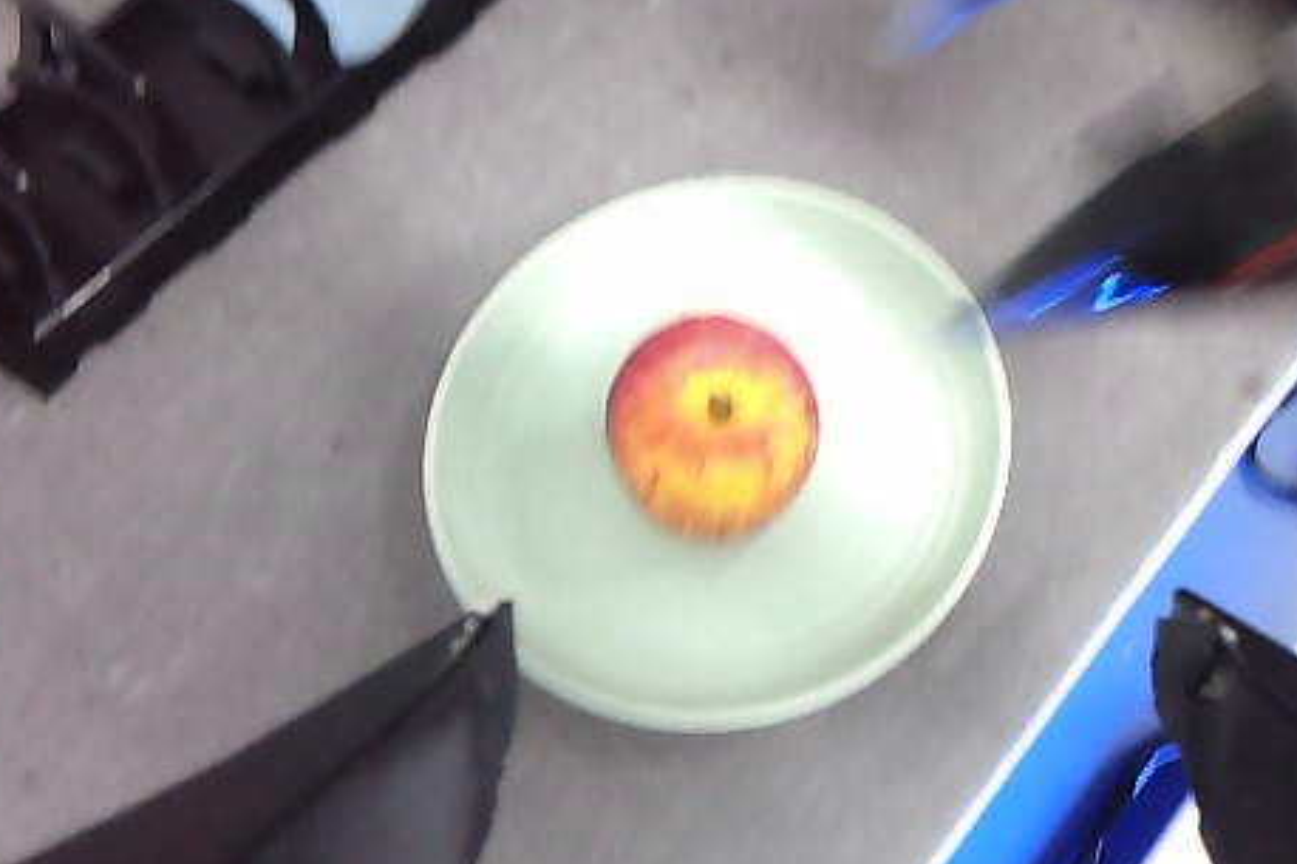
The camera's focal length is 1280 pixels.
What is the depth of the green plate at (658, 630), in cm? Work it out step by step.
Actual size: about 20.0 cm
Edges: (426, 454), (1009, 454)
Size in the image = 1009 - 426 = 583 px
Distance from the camera = focal length * actual size / size in the image = 1280 * 20.0 / 583 = 43.9 cm
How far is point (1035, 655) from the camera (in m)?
0.428
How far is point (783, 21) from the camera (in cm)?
54.2
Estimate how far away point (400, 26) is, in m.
0.484
